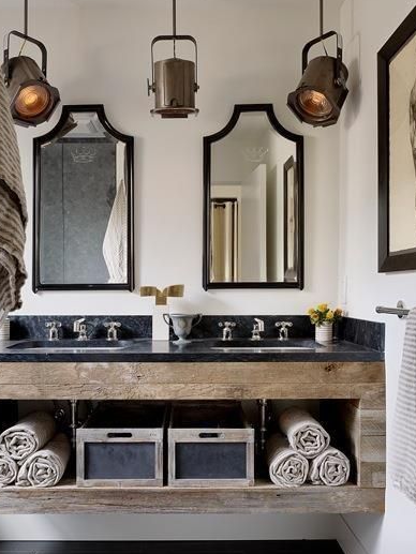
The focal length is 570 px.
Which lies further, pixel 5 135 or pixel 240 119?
pixel 240 119

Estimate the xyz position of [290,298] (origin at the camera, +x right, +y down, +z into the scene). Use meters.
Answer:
(0.39, 0.10, 2.71)

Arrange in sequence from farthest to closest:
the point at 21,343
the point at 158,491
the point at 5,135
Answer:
the point at 21,343 → the point at 158,491 → the point at 5,135

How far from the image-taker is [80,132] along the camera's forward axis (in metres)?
2.69

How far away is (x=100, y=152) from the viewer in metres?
2.68

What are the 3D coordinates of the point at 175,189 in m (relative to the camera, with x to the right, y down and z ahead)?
(-0.16, -0.42, 2.71)

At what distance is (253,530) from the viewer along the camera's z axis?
2642mm

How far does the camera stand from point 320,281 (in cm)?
271

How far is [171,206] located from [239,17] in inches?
37.1

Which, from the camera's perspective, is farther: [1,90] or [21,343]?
[21,343]

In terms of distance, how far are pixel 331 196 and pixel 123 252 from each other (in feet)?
3.33

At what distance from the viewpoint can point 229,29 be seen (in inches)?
107

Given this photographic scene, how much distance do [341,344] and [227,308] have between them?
0.56 metres

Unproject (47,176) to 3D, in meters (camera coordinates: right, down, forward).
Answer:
(-0.75, -0.47, 2.67)

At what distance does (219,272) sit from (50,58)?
1.29 m

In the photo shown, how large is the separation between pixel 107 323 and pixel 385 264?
50.8 inches

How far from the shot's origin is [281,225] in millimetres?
2692

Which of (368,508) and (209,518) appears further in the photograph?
(209,518)

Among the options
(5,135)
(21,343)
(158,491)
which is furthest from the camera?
(21,343)

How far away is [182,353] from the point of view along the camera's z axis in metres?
2.11

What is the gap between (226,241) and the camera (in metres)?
2.68

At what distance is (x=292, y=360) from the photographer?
2.11 m

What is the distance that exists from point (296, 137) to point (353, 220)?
0.49 meters
